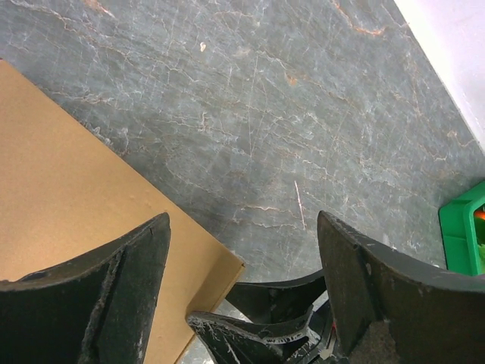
How far left or right should I steer the arm to line up with the cardboard located at x=71, y=197, in inches? Round it.

left 5 inches

How far is the cardboard located at x=71, y=197 from me, looking through this camera, in inches? Round it.

9 inches

